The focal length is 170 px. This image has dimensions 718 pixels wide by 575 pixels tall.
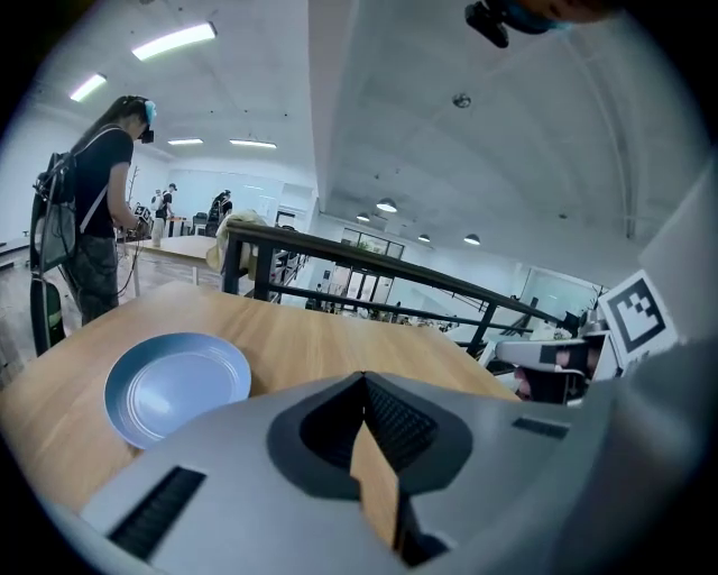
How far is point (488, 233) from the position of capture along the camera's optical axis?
14.724 feet

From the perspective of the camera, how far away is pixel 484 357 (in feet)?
2.906

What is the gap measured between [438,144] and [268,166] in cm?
418.9

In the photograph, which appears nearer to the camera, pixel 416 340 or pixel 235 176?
pixel 416 340

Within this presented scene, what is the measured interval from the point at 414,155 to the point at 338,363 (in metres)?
4.321

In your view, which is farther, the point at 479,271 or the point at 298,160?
the point at 479,271

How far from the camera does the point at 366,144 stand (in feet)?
10.228

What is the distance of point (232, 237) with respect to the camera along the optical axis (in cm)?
57.2

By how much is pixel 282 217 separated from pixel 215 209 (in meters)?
2.035

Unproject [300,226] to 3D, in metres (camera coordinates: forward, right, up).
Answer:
(4.736, -1.761, 1.876)

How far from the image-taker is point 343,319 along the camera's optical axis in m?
0.615

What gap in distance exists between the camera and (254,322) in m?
0.427

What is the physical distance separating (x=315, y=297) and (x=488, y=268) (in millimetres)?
6062

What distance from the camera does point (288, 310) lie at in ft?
1.839

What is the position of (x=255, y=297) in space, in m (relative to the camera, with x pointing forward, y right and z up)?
(0.665, -0.449, -0.035)

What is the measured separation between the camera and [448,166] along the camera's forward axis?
9.977 feet

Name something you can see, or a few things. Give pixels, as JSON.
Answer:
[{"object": "person", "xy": [97, 213]}]

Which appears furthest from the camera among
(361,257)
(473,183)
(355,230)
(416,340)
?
(355,230)
